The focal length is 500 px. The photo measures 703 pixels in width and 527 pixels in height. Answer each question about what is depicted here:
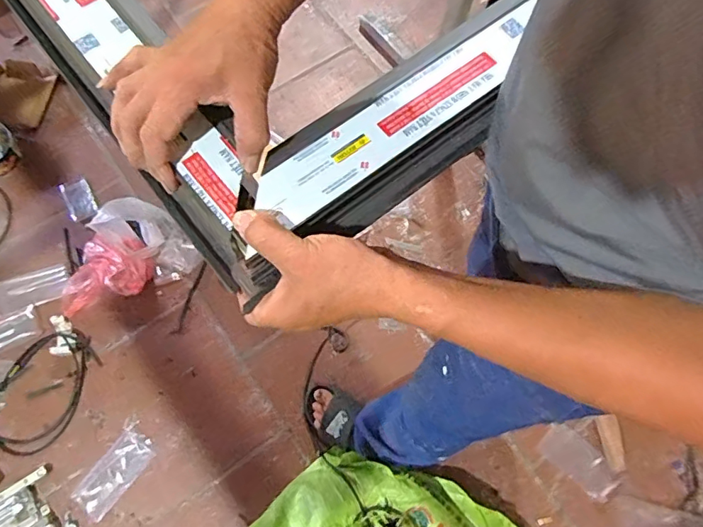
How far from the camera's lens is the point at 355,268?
34.6 cm

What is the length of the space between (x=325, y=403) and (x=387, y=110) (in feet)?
2.802

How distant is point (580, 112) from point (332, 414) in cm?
94.4

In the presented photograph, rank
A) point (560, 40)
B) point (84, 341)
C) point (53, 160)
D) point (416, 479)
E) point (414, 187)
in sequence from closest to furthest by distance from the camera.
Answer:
point (560, 40), point (414, 187), point (416, 479), point (84, 341), point (53, 160)

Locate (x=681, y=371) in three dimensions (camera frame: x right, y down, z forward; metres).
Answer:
(0.176, 0.058, 0.282)

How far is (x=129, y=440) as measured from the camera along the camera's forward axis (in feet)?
3.682

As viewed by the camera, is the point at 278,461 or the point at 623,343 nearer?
the point at 623,343

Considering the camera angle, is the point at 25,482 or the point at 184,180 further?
the point at 25,482

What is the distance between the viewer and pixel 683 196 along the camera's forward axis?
248mm

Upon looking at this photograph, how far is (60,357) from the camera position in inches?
45.53

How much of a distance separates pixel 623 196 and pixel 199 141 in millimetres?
295

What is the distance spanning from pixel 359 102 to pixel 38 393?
1127mm

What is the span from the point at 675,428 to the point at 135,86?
16.63 inches

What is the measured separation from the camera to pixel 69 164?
4.417 ft

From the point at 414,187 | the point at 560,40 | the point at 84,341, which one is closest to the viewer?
the point at 560,40

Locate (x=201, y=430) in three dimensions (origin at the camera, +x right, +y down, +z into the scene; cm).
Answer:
(-34.7, 38.5, 114.5)

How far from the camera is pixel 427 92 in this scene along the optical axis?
0.423m

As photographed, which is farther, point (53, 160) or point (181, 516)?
point (53, 160)

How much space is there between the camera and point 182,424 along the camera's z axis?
1.145 meters

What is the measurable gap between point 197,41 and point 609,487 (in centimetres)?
122.8

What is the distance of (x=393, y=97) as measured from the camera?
421mm

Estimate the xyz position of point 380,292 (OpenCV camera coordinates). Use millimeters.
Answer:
(19, 19, 344)

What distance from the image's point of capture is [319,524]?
3.277 feet
